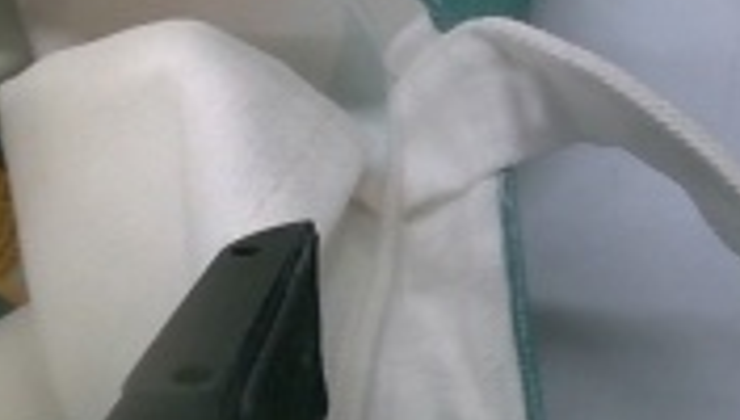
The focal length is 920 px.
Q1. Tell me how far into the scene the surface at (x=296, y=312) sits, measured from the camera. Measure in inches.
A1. 3.5

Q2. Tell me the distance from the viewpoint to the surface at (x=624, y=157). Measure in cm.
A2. 20.7

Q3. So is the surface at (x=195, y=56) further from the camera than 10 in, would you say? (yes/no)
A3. No.

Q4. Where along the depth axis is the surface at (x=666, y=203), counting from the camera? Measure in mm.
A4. 199

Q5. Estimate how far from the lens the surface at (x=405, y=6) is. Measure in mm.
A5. 165

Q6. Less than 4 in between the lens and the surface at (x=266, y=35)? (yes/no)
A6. No.

